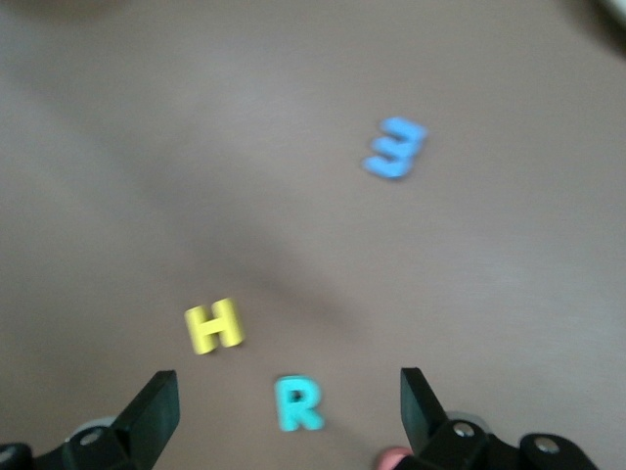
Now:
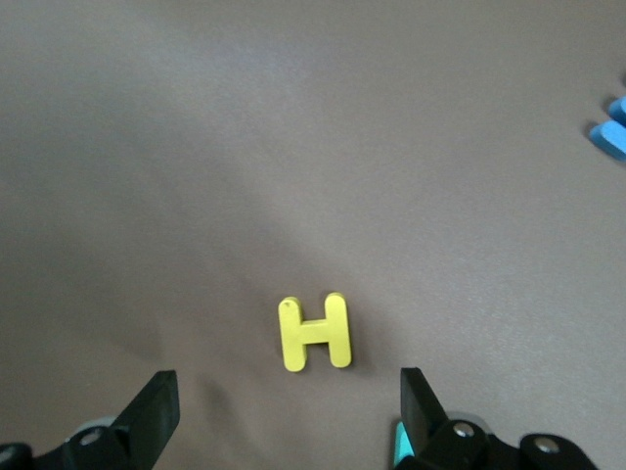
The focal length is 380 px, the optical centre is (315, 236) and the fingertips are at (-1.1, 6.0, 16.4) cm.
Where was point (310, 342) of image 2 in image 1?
[210, 333]
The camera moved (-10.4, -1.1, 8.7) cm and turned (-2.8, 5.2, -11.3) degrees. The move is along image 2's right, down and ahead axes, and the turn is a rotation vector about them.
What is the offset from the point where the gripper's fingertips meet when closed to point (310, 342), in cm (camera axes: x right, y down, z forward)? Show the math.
Same point in image 1: (210, 333)
Lens distortion: small
Without the rotation = (210, 333) rotated by (2.8, -5.2, 11.3) degrees = (158, 290)
Disparity in x = 158 - 310 = -152 px
Pixels from centre = 158 - 315 = -157 px
Depth = (focal length × move right - pixels from centre × move ahead) / disparity = (380 × (-10.4) - (-157) × 8.7) / (-152) = (-3952 - (-1365.9)) / (-152) = -2586.1 / (-152) = 17.0 cm
Right of the camera = (x - centre x) × depth / focal length = (310 - 315) × 17.0 / 380 = -0.2 cm
Down from the camera = (y - centre y) × depth / focal length = (342 - 236) × 17.0 / 380 = 4.7 cm
From the fingertips = (right, down, depth) - fingertips = (-0.2, 4.7, 17.0) - (-1.1, 6.0, 16.4) = (0.9, -1.3, 0.6) cm
Is that point where the fingertips would close? maybe
